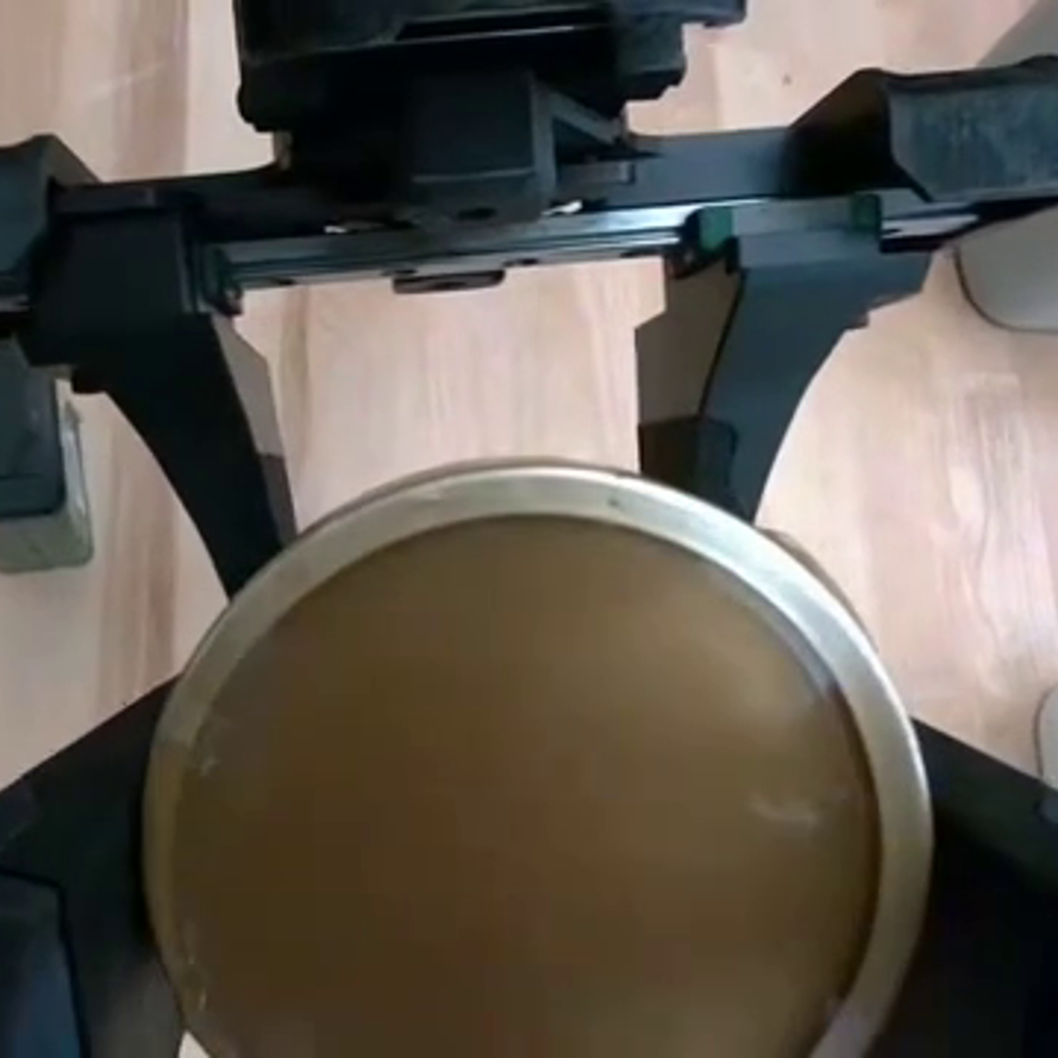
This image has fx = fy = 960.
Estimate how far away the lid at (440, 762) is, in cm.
7.3
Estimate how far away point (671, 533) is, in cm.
7.3
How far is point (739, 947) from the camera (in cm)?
7.3
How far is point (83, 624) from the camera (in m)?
0.325
